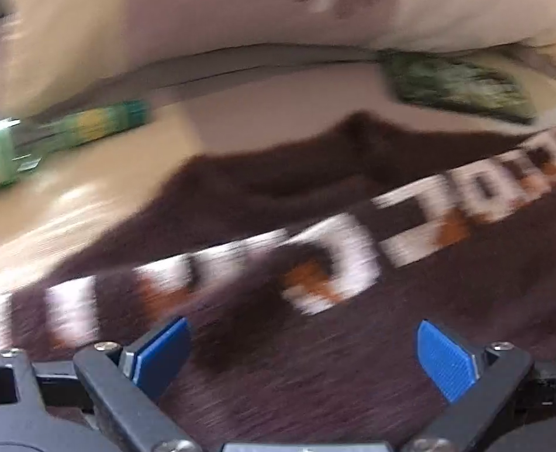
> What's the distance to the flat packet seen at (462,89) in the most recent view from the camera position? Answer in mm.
365 millimeters.
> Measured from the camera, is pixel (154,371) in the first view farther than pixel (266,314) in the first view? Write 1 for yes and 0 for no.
0
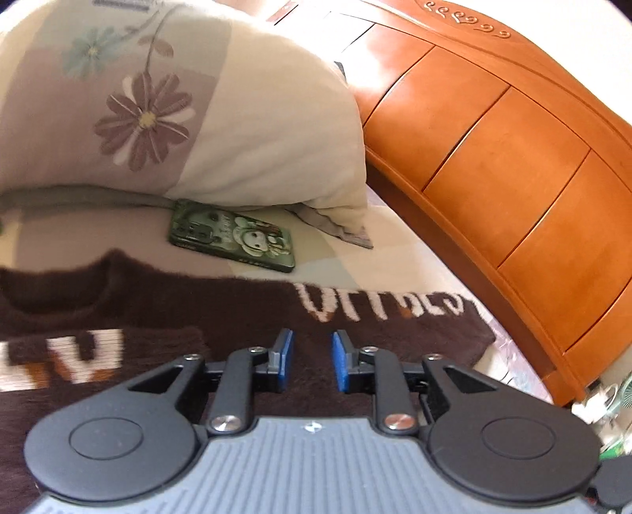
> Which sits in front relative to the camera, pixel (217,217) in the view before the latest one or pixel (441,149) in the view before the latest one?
Pixel (217,217) in the view before the latest one.
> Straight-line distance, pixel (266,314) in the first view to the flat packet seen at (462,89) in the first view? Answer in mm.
286 millimeters.
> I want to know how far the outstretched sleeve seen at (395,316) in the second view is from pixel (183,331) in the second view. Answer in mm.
254 millimeters.
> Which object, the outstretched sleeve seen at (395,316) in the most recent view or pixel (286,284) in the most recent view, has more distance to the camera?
The outstretched sleeve seen at (395,316) in the most recent view.
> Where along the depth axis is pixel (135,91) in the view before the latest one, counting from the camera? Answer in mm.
314 millimeters.
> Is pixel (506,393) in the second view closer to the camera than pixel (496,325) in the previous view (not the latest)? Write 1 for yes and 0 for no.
1
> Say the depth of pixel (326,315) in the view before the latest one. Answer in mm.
218 millimeters.
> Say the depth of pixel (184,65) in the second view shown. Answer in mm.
241 millimeters.
